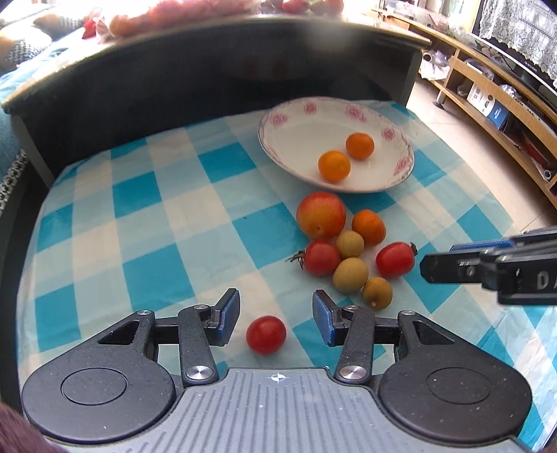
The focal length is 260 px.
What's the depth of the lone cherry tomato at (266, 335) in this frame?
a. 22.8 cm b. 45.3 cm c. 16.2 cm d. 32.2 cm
c
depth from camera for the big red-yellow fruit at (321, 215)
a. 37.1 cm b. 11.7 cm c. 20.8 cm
c
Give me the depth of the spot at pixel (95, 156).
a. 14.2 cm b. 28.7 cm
b
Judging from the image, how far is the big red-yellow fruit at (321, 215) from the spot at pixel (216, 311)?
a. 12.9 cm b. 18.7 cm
a
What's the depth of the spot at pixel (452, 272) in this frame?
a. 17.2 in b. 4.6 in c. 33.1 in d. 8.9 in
b
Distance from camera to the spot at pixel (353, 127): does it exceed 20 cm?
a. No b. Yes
b
